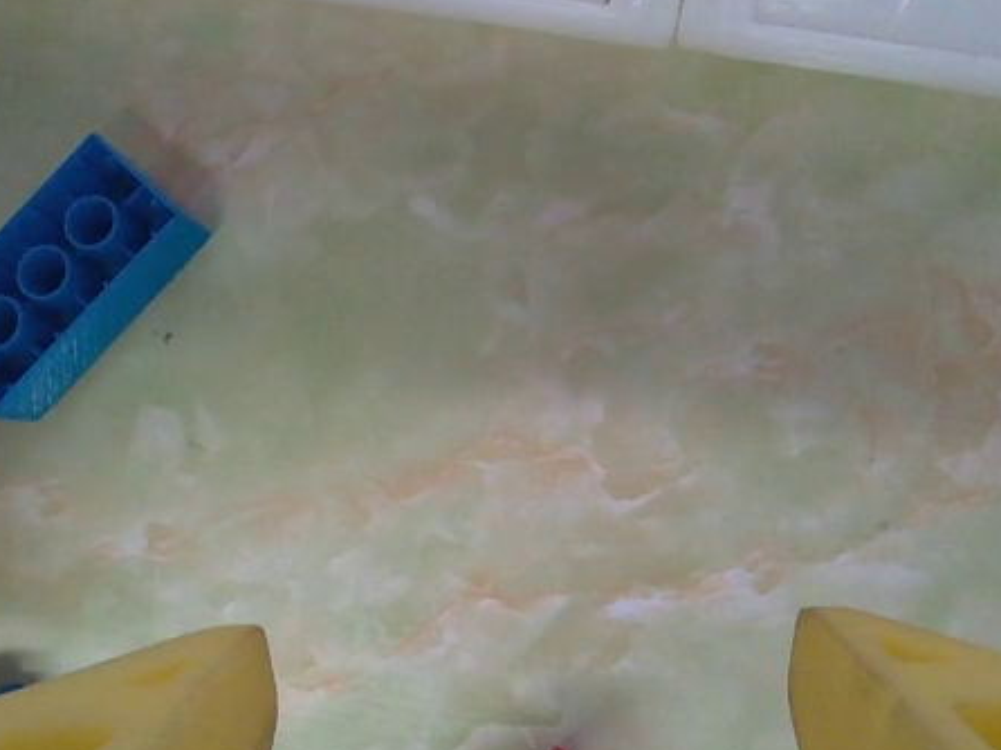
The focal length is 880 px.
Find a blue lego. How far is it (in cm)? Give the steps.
Pixel: (95, 241)
Opposite edges: (1, 231), (113, 338)
Size in the image = sqrt((113 - 1)^2 + (338 - 231)^2) = 155 px
Actual size ≈ 3.6 cm
Distance from the camera = focal length * actual size / size in the image = 880 * 3.6 / 155 = 20.4 cm
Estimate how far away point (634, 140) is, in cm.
22.3
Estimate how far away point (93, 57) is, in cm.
23.8
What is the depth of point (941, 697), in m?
0.069
